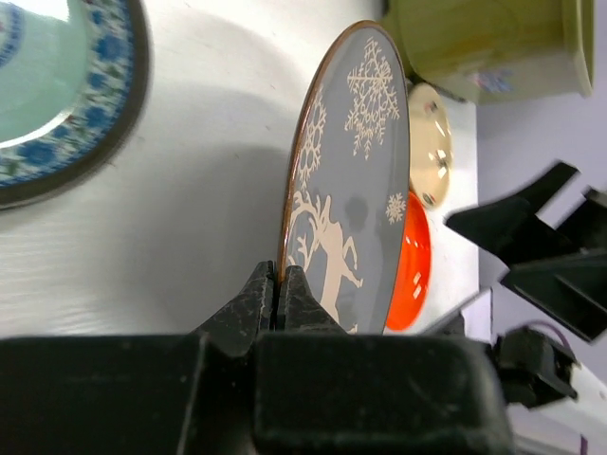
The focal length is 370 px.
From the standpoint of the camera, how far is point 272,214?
268 mm

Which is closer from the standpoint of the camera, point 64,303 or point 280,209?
point 64,303

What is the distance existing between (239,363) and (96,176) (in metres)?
0.161

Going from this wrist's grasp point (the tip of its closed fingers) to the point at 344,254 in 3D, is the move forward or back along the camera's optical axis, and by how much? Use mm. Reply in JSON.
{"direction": "forward", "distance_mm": 70}

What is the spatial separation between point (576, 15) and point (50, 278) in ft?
1.288

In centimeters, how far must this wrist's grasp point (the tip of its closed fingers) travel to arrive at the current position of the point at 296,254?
1.0

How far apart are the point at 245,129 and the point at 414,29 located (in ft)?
0.755

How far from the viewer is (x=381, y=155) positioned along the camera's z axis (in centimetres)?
24.6

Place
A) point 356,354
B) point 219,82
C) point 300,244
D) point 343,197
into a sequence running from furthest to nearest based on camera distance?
point 219,82 > point 343,197 > point 300,244 > point 356,354

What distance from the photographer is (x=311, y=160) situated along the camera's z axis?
15.4cm

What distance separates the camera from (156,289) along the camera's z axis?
200 millimetres

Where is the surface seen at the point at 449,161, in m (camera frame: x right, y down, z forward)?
(0.211, -0.096, 0.512)

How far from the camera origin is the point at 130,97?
0.174m

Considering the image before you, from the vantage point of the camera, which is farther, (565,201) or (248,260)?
(565,201)

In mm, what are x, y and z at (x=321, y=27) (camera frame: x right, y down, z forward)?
(21, -171, 310)

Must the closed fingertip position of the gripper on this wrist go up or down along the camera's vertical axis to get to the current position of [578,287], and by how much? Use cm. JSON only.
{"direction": "down", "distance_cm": 2.1}

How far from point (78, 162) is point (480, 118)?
29.54 inches

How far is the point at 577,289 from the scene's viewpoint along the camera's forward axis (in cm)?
24.7

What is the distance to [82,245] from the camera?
17.1cm

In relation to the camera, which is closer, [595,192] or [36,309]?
[36,309]

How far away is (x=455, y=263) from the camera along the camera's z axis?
58.7 cm

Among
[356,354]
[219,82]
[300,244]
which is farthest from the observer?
[219,82]

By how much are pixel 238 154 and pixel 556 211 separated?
2.164ft

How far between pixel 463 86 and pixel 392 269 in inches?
11.64

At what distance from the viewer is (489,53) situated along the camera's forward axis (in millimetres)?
346

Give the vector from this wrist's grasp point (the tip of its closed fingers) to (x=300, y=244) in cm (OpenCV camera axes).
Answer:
(0.7, -1.1, 0.7)

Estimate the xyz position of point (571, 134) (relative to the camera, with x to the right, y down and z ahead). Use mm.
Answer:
(480, -169, 643)
